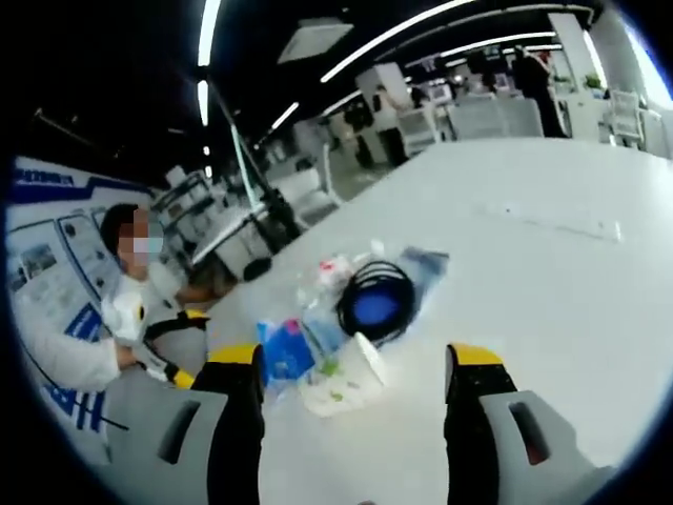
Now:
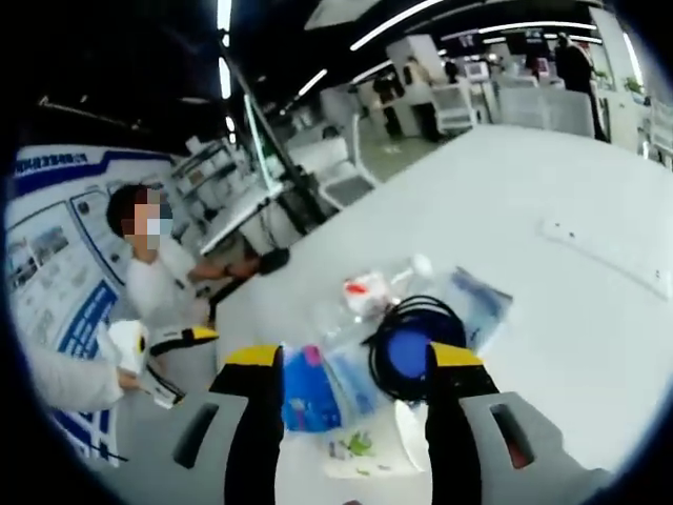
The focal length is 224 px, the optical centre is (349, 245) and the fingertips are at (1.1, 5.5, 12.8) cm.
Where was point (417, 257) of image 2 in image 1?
[373, 241]
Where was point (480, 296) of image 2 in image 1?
[423, 261]
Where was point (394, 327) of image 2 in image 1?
[356, 290]
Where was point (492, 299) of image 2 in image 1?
[433, 261]
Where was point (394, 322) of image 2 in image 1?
[356, 288]
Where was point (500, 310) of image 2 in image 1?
[440, 269]
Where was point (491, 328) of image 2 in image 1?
[434, 283]
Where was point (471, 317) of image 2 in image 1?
[417, 276]
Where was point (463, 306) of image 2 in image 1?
[412, 271]
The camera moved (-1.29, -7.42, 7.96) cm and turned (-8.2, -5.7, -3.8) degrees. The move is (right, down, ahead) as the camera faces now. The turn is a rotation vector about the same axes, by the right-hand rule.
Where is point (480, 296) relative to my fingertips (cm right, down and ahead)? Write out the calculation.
Same point in image 1: (423, 261)
Lens distortion: too large to triangulate
Depth by eye: about 22.9 cm
Right of the camera: about 15.5 cm
Down from the camera: about 6.1 cm
Offset = (right, down, depth) - fingertips = (15.5, 6.1, 22.9) - (1.1, 5.5, 12.8) = (14.4, 0.6, 10.1) cm
Between the fingers? no
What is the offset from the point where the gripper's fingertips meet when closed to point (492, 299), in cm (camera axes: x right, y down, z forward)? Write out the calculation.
Same point in image 1: (433, 261)
Lens distortion: too large to triangulate
Depth by eye: about 21.2 cm
Right of the camera: about 16.3 cm
Down from the camera: about 6.2 cm
Offset = (right, down, depth) - fingertips = (16.3, 6.2, 21.2) - (1.1, 5.5, 12.8) = (15.2, 0.7, 8.4) cm
Between the fingers? no
